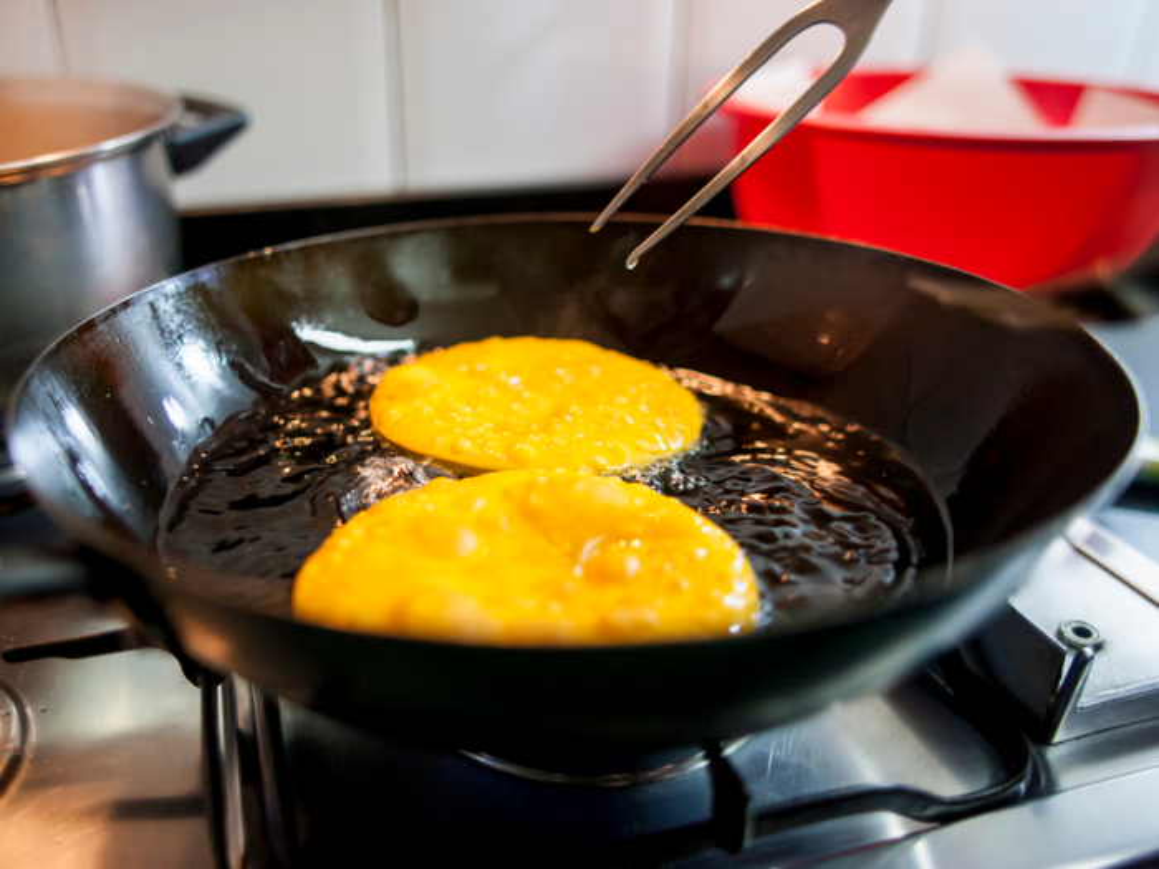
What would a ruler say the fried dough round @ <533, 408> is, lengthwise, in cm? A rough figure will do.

13cm

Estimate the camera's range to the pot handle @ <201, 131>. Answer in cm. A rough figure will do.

49cm

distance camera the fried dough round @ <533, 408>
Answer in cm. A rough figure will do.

47cm

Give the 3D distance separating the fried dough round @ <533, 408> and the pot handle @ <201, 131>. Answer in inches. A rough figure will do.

7in

